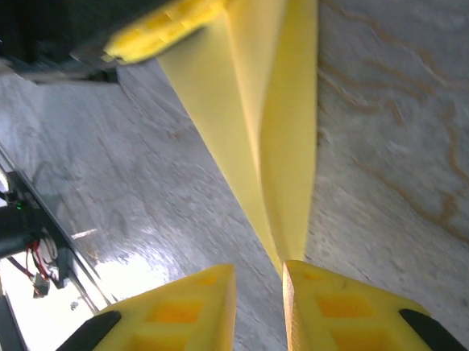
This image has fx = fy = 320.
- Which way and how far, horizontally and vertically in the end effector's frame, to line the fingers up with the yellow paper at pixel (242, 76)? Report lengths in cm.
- left 0.7 cm, up 4.7 cm
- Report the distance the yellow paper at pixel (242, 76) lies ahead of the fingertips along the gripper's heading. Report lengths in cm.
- 6.2 cm
